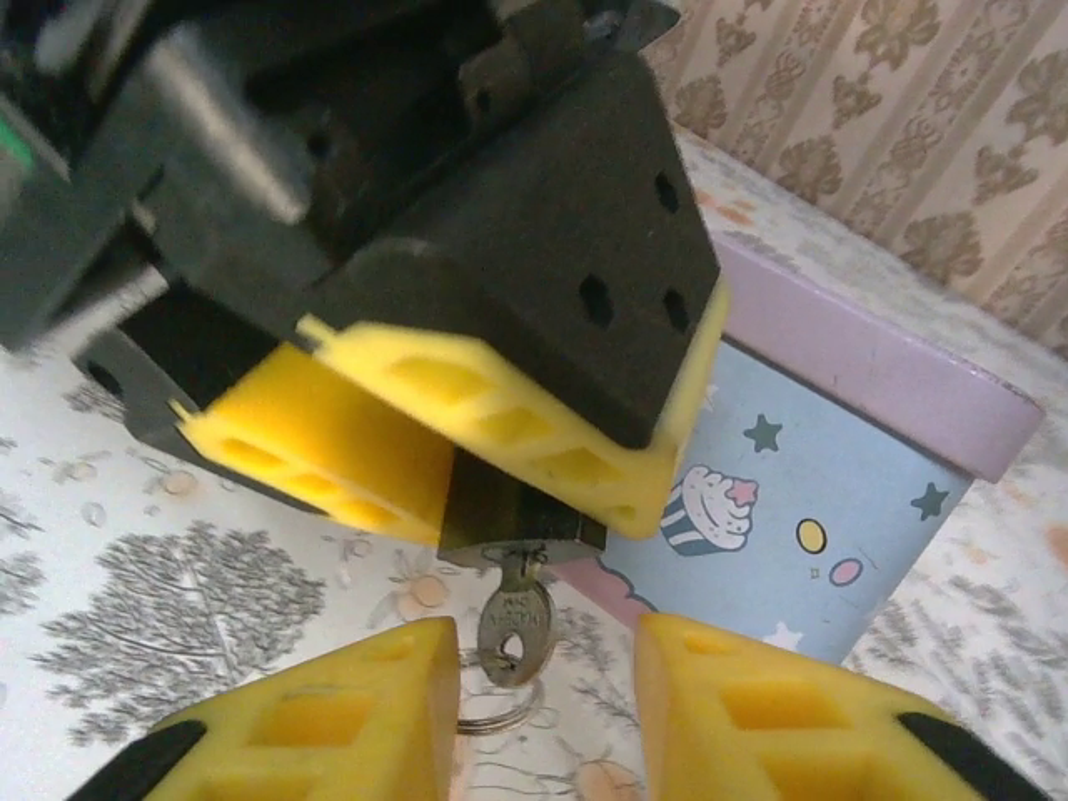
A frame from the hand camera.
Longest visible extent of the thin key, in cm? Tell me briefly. It's 2.0 cm long.
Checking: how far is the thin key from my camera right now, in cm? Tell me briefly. 10.3 cm from the camera.
